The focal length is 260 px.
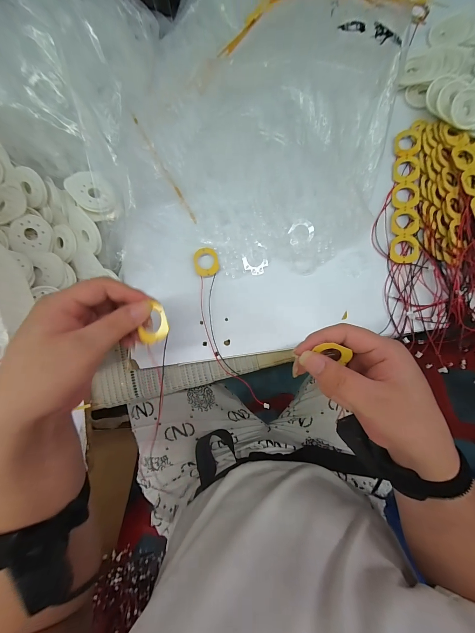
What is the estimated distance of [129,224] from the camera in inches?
13.21

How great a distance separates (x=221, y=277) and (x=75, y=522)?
0.291 meters

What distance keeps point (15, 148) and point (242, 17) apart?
0.345 metres

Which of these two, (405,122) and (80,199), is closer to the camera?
(80,199)

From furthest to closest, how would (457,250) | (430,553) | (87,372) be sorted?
(457,250), (430,553), (87,372)

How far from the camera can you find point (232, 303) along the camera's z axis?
0.343 metres

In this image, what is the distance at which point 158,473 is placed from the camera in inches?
18.94

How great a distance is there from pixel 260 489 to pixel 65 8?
60.3 cm

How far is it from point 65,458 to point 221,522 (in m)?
0.190

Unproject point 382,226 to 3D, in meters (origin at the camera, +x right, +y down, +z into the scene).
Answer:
(0.196, -0.122, 0.349)

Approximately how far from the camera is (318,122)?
27.3 centimetres

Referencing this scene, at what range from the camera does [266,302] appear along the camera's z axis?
34.2 centimetres

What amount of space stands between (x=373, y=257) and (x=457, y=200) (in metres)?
0.128

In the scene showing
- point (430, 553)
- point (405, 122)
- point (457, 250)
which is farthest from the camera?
point (405, 122)

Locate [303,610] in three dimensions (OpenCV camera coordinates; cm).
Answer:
(5.3, 23.8, 20.9)

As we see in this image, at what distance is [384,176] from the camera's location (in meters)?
0.356

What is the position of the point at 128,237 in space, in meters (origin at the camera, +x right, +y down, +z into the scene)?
(-0.142, -0.102, 0.335)

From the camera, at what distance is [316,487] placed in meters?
0.356

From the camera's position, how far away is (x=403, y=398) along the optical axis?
208 millimetres

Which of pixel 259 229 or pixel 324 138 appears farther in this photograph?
pixel 259 229

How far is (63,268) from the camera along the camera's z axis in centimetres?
33.7

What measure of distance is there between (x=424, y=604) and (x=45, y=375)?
364 millimetres

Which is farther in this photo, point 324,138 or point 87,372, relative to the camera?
point 324,138
